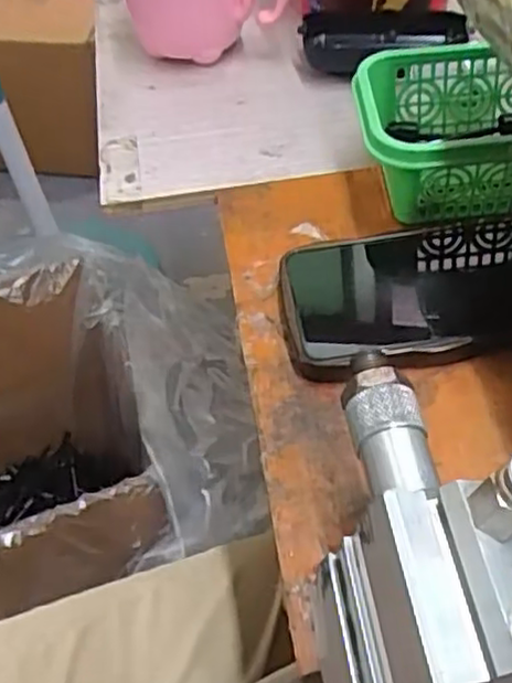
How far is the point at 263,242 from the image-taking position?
392 millimetres

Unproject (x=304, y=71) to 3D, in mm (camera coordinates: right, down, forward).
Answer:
(33, -180, 501)

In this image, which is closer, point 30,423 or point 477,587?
point 477,587

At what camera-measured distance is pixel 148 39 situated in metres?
0.534

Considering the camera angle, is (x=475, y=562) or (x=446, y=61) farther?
(x=446, y=61)

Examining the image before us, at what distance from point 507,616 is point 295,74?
418 mm

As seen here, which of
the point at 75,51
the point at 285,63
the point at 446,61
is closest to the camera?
the point at 446,61

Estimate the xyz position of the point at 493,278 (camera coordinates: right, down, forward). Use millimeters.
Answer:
(134, -36, 410)

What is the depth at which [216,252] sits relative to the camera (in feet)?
4.484

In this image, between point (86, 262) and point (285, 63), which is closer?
point (285, 63)

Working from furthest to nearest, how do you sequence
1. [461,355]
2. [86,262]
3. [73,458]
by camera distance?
[73,458] > [86,262] > [461,355]

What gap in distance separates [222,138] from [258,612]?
284 millimetres

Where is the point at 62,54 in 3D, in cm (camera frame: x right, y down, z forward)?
(-34.6, -52.0, 142.2)

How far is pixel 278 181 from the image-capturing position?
0.430 meters

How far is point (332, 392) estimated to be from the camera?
0.326 meters

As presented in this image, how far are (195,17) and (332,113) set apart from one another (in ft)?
0.382

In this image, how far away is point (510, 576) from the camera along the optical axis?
0.171 m

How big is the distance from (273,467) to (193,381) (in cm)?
31.4

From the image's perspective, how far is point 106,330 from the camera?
75.9 cm

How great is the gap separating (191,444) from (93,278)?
0.275 meters

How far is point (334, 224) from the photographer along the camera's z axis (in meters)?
0.402

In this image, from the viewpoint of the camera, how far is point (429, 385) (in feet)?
1.057

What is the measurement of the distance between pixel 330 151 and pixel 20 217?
1.336m
